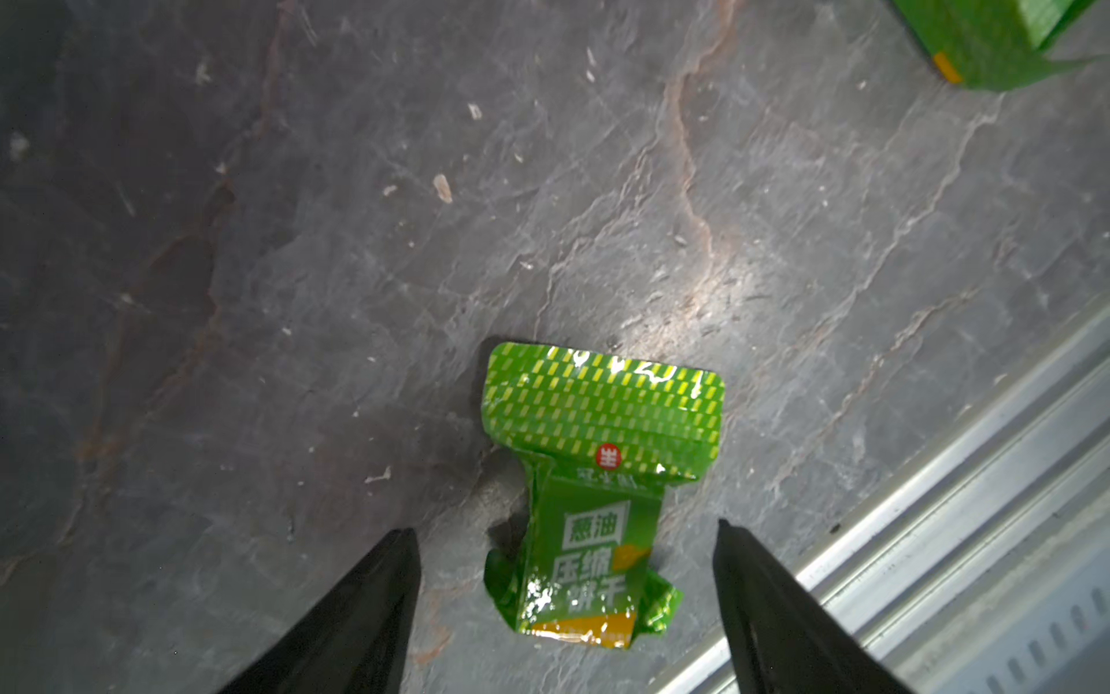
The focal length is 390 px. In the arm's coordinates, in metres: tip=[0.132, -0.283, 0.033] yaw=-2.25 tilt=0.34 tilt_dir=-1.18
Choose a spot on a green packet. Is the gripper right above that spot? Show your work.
Green packet: pixel (610, 425)
Going straight down, the gripper lands at: (556, 539)
Offset right in the image ≈ 0.017 m
Offset up in the image ≈ 0.025 m
Image right, in the arm's axes = (cos(yaw), sin(yaw)) = (cos(-2.25), sin(-2.25)) = (-0.628, -0.778)
Image up, in the arm's axes = (-sin(yaw), cos(yaw)) = (0.778, -0.628)
Move = offset right · image right + offset up · image up = 0.017 · (-0.628, -0.778) + 0.025 · (0.778, -0.628) = (0.009, -0.029) m
Target = tip + move = (0.132, -0.283) + (0.009, -0.029) = (0.141, -0.312) m
Length of the move = √(0.009² + (-0.029)²) = 0.030 m
Lined up (within 0.02 m)? 0.030 ≥ 0.02, so no
